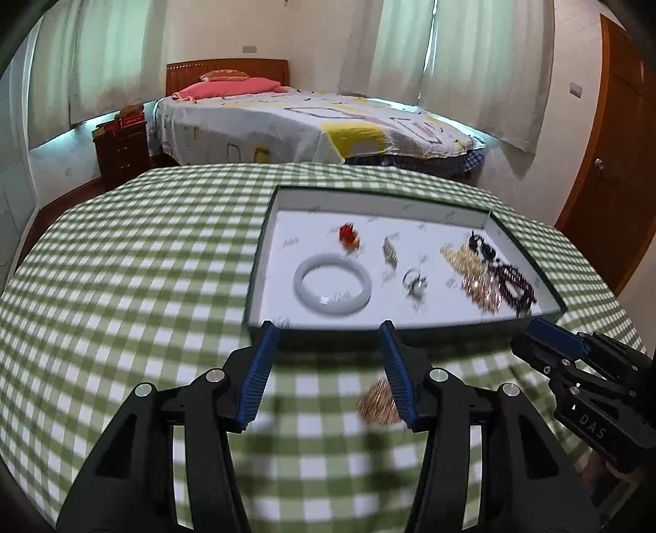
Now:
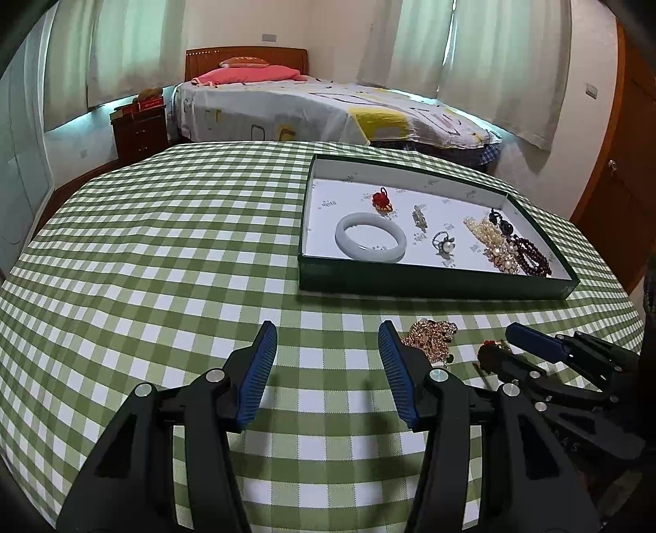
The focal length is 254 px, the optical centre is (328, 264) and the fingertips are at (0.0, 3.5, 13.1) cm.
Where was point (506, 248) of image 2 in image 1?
[486, 280]
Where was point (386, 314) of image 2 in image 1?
[344, 374]
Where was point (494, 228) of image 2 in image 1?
[473, 256]
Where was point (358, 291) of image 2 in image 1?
[315, 348]
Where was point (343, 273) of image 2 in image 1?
[296, 334]
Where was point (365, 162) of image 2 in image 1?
[332, 191]
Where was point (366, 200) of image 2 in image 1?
[332, 234]
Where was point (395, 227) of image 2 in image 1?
[360, 268]
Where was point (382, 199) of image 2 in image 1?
[348, 235]
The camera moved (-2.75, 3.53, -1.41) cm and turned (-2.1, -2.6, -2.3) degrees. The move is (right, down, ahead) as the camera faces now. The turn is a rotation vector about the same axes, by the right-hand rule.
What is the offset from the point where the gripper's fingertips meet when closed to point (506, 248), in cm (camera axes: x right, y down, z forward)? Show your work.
In image 1: (486, 280)
Lens distortion: too large to triangulate
Depth ≈ 24.2 cm
Right of the camera ≈ 20.8 cm
Down from the camera ≈ -1.9 cm
Offset = (right, down, depth) - fingertips = (20.8, -1.9, 24.2) - (0.0, 3.5, 13.1) = (20.8, -5.4, 11.1) cm
Is that point where the fingertips would close? no
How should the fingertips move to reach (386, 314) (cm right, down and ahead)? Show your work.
In image 1: (344, 374)
Lens distortion: too large to triangulate
Depth ≈ 18.3 cm
Right of the camera ≈ 4.4 cm
Down from the camera ≈ 3.7 cm
Offset = (right, down, depth) - fingertips = (4.4, 3.7, 18.3) - (0.0, 3.5, 13.1) = (4.4, 0.2, 5.2) cm
Is that point where the fingertips would close? no
